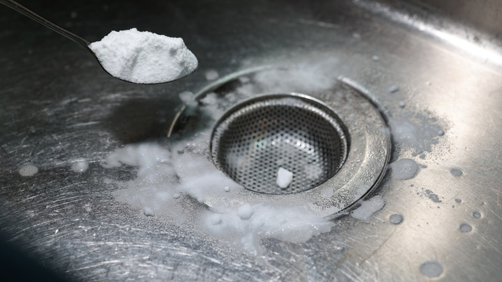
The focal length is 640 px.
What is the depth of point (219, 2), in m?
0.405
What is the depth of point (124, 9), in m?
0.402
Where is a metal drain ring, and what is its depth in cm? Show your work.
Pixel: (358, 152)
Edge pixels: (177, 115), (387, 159)
Size in the image = sqrt((387 - 177)^2 + (159 - 115)^2) = 215 px
Real size: about 10.6 cm
Depth = focal length * real size / size in the image = 640 * 10.6 / 215 = 31.6 cm
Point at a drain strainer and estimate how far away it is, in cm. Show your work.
Pixel: (293, 140)
Edge pixels: (177, 118), (389, 157)
Size in the image = sqrt((389 - 177)^2 + (157 - 118)^2) = 216 px
Real size: about 11.6 cm
Depth = focal length * real size / size in the image = 640 * 11.6 / 216 = 34.4 cm
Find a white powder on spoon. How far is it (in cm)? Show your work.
Pixel: (144, 56)
Edge pixels: (89, 46), (197, 63)
Size in the image = sqrt((197 - 89)^2 + (63 - 46)^2) = 109 px
Real size: about 5.3 cm
Depth = focal length * real size / size in the image = 640 * 5.3 / 109 = 31.1 cm
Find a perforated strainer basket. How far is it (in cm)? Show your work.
Pixel: (279, 143)
Edge pixels: (211, 144), (347, 141)
Size in the image = sqrt((347 - 211)^2 + (144 - 141)^2) = 136 px
Real size: about 7.5 cm
Depth = focal length * real size / size in the image = 640 * 7.5 / 136 = 35.3 cm
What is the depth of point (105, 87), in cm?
35.7
